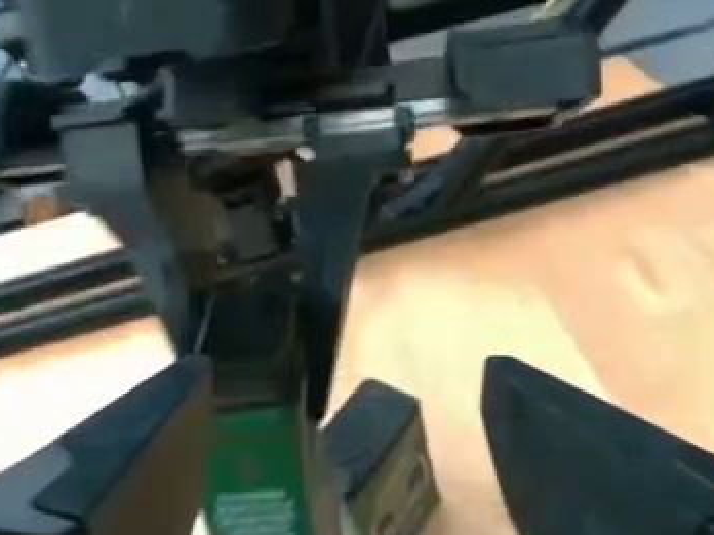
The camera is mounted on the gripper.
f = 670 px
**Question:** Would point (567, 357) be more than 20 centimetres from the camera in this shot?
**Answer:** yes

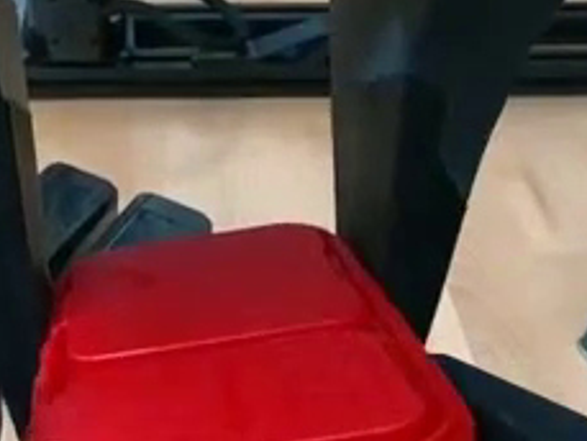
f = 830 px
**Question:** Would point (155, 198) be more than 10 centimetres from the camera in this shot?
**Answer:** yes

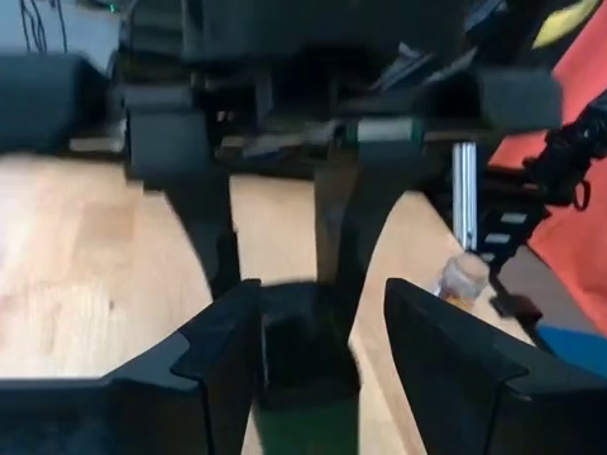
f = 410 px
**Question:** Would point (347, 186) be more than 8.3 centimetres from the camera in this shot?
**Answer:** yes

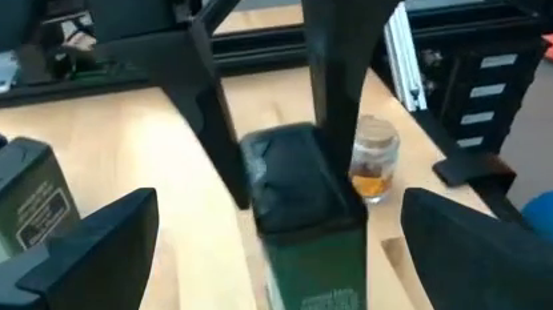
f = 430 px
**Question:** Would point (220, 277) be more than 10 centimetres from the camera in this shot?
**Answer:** yes

